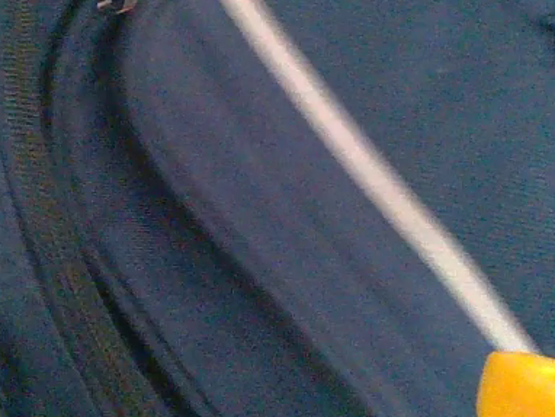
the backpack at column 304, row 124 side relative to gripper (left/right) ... Right.
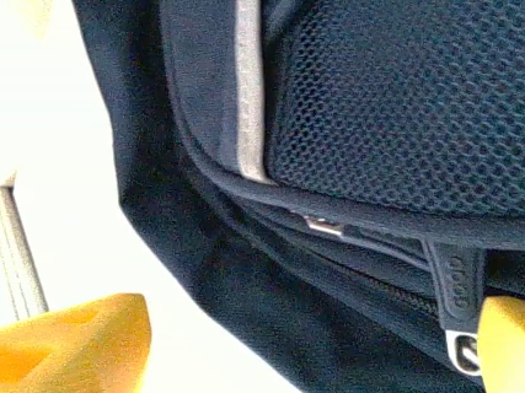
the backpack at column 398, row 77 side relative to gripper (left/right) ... Right.
